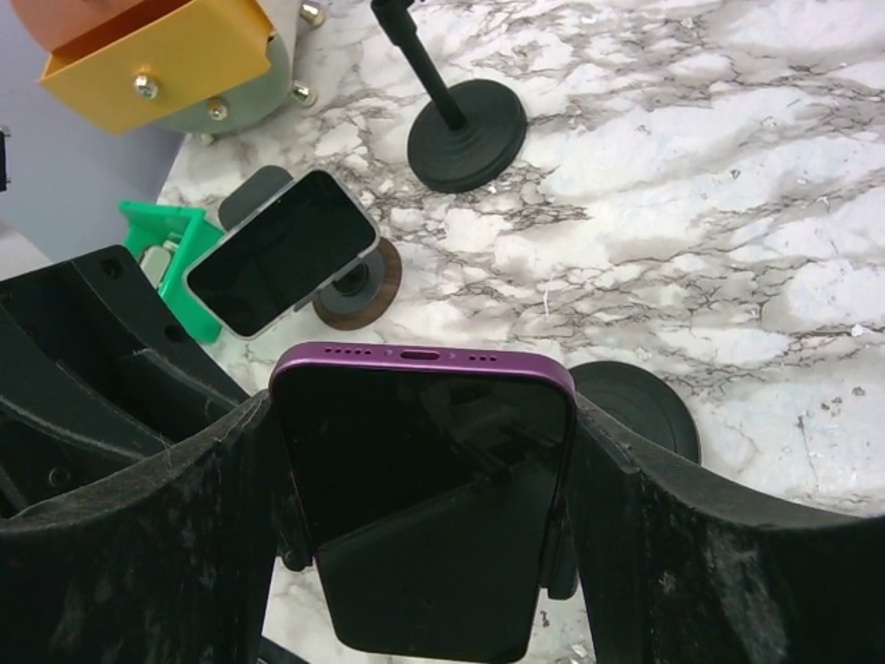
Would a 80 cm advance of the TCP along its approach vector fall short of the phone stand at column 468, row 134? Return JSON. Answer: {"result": false}
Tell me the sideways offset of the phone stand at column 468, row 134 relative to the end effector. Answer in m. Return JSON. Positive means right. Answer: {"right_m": 0.03}
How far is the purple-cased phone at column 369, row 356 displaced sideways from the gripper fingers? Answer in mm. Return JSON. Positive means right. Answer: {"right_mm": -11}
